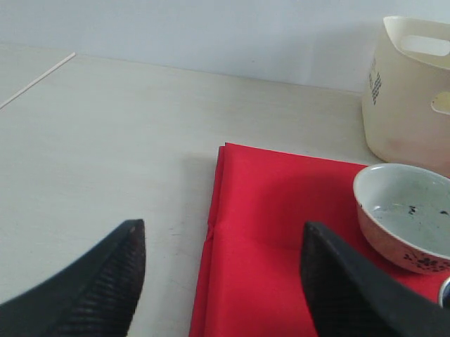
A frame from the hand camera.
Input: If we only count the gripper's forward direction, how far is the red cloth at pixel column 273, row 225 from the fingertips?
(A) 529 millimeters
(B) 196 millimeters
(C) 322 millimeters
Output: (B) 196 millimeters
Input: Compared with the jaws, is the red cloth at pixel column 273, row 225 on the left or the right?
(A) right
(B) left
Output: (A) right
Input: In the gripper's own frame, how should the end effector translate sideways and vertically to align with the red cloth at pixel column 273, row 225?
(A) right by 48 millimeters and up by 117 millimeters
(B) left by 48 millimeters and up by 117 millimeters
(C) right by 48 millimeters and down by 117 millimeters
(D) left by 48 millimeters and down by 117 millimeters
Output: (C) right by 48 millimeters and down by 117 millimeters
